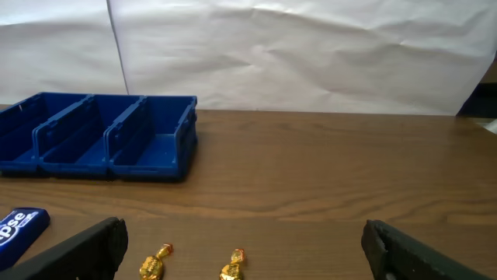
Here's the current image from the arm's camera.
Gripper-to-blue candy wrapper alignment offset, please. 24.8 cm to the left; 13.7 cm down
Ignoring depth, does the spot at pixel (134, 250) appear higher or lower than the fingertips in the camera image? lower
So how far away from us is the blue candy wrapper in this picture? 27.9 cm
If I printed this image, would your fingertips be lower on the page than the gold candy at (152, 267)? no
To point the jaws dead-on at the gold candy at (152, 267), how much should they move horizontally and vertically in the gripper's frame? 9.7 cm to the left; 15.8 cm down
